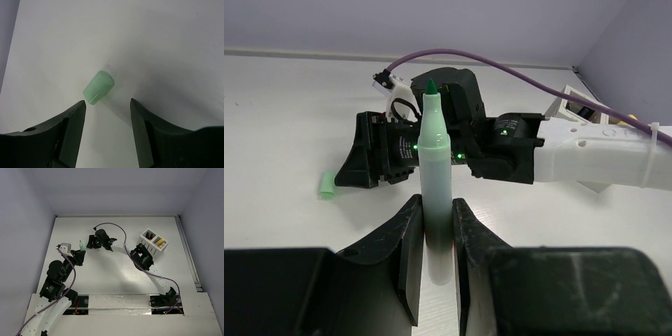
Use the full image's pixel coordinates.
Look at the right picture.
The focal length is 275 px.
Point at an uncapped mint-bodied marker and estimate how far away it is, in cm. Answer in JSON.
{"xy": [434, 161], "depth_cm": 11.4}
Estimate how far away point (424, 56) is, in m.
0.706
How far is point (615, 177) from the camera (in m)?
0.276
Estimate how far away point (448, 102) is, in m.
0.291
